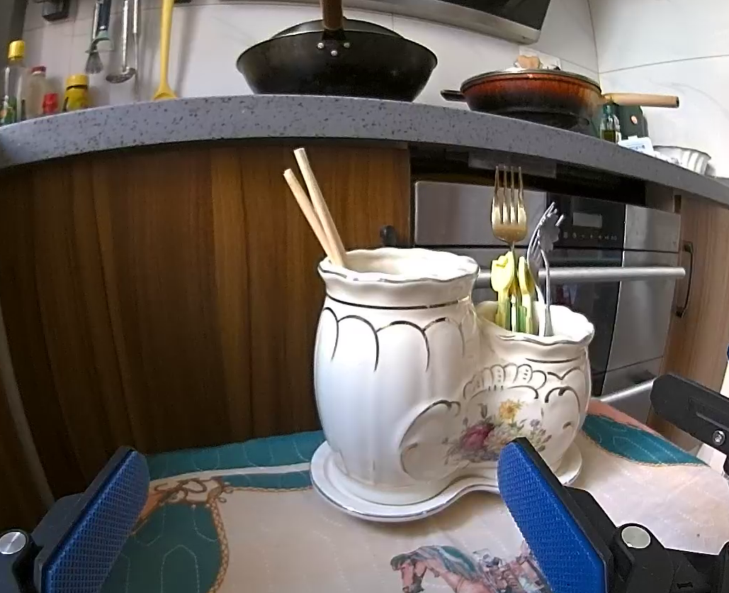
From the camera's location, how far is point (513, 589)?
0.607 ft

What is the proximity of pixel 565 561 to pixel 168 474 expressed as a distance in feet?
0.909

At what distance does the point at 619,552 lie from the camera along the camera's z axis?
59mm

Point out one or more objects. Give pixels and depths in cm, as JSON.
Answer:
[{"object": "white twin-pot holder", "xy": [438, 383], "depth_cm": 20.8}]

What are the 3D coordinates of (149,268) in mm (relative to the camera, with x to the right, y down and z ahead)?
(-219, -31, 408)

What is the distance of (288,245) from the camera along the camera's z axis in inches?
17.89

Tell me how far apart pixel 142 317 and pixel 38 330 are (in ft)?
0.411

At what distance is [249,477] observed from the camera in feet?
0.901

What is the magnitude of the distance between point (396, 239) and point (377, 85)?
354 mm

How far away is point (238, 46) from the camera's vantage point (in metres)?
0.888

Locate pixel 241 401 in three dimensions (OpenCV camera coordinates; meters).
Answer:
(-0.140, 0.118, 0.473)

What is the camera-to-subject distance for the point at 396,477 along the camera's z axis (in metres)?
0.224

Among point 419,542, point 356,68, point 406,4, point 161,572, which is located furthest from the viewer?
point 406,4

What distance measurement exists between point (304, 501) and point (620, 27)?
1652 millimetres

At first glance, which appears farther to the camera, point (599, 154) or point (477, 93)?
point (477, 93)

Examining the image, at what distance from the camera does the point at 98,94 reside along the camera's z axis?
30.44 inches

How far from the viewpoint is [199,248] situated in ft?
1.385

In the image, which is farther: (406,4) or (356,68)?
(406,4)
